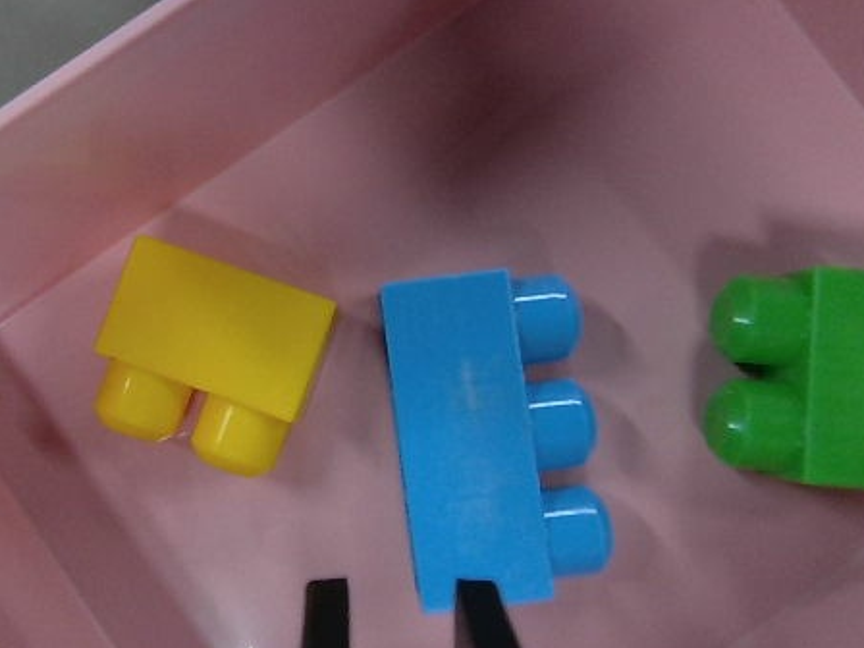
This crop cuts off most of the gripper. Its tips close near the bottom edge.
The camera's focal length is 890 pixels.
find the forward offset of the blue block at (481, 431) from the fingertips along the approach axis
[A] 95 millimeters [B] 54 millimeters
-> [A] 95 millimeters
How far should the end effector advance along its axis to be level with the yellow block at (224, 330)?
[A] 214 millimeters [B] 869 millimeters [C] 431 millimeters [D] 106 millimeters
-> [D] 106 millimeters
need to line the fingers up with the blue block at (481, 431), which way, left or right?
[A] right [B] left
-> [A] right
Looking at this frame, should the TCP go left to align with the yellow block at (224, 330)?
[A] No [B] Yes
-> [B] Yes
